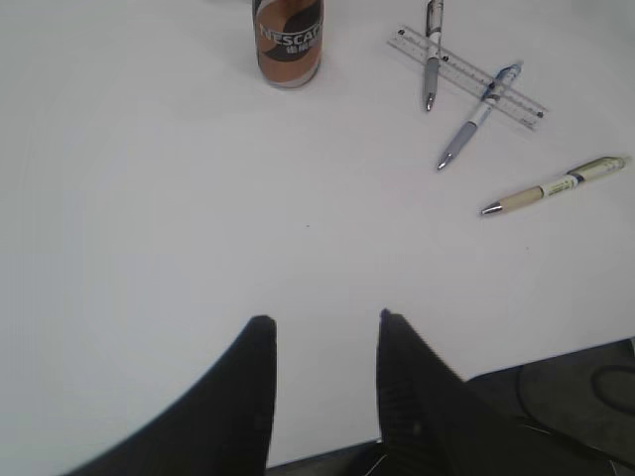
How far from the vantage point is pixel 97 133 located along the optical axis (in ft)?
1.389

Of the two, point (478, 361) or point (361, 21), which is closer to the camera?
point (478, 361)

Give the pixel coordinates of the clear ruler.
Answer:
(466, 76)

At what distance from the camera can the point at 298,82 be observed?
17.52 inches

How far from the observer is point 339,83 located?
456 mm

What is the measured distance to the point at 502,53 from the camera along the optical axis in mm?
478

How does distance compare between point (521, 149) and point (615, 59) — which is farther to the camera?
point (615, 59)

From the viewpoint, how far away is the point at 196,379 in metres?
0.349

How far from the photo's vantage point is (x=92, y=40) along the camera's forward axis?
462mm

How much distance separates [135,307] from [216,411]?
12.40 inches

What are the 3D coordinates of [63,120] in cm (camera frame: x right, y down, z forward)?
(-22.0, -8.8, 42.7)

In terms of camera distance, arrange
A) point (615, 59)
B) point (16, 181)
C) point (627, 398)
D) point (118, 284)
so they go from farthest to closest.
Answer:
point (627, 398)
point (615, 59)
point (16, 181)
point (118, 284)

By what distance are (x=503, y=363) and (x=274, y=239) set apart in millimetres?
197

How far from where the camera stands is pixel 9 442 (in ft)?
1.076

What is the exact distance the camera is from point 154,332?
360 mm

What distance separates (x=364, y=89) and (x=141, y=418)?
0.328 meters

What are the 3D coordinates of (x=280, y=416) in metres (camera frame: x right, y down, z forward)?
(-0.026, 0.136, 0.342)

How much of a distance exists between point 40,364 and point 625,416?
108.3 centimetres
